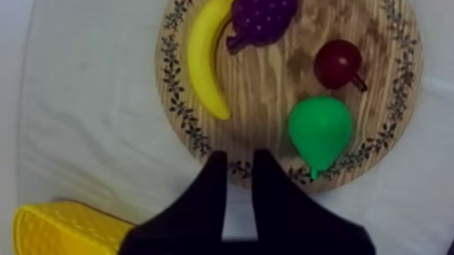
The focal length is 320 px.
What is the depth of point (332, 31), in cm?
36.8
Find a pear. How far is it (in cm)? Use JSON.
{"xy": [320, 129], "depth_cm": 33.2}
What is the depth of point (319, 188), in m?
0.379
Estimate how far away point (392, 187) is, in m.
0.362
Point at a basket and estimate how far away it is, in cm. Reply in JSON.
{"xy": [64, 228], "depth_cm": 35.6}
